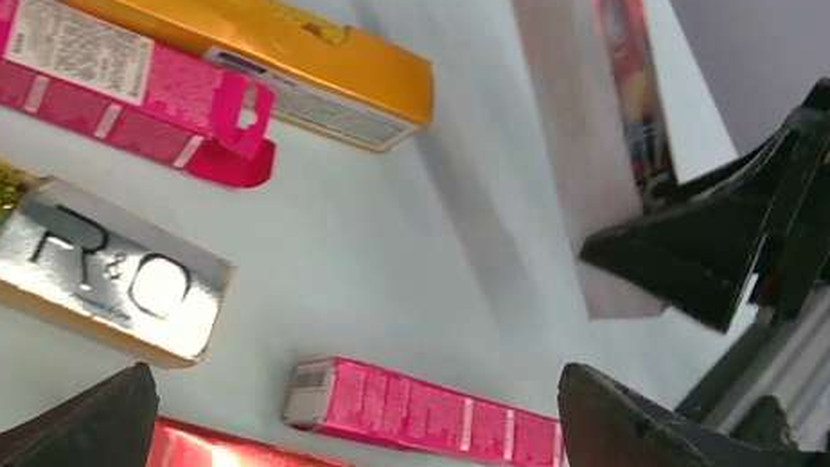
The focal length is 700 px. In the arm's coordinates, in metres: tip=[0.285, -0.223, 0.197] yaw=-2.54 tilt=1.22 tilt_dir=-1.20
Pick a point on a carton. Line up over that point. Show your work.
Carton: at (349, 87)
Where the gripper would land: (125, 438)
Offset right in the picture ≈ 0.083 m
Offset up in the picture ≈ 0.172 m
Picture right, in the arm's axes = (cos(yaw), sin(yaw)) = (cos(-2.54), sin(-2.54)) = (-0.824, -0.566)
Picture up, in the arm's axes = (-sin(yaw), cos(yaw)) = (0.566, -0.824)
Move = offset right × picture right + offset up × picture up = 0.083 × (-0.824, -0.566) + 0.172 × (0.566, -0.824) = (0.029, -0.189) m
Goal = tip + move = (0.285, -0.223) + (0.029, -0.189) = (0.314, -0.412) m
Distance to move = √(0.029² + (-0.189)²) = 0.191 m
Already lined up (within 0.02 m)? 0.191 ≥ 0.02, so no
